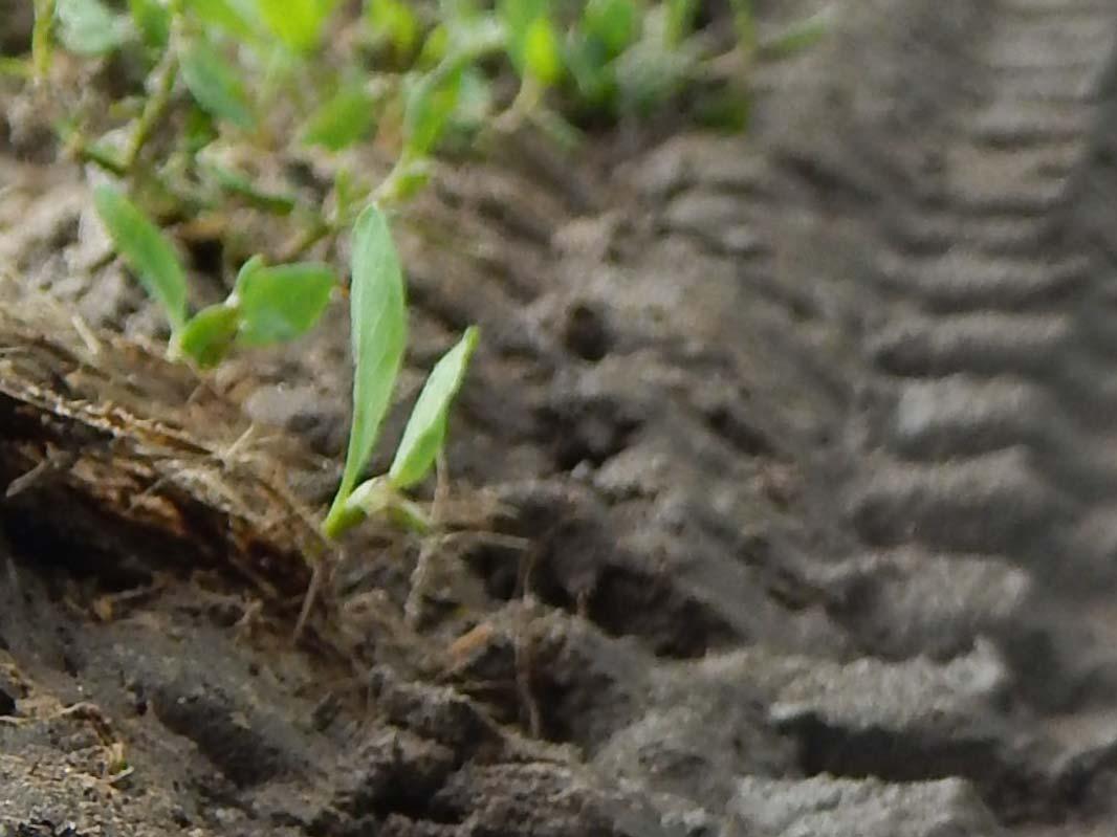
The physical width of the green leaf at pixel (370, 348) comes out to 0.005 metres.
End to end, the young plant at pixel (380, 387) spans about 0.029 metres.
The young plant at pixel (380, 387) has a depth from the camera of 0.232 metres.
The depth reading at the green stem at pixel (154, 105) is 0.275 metres.
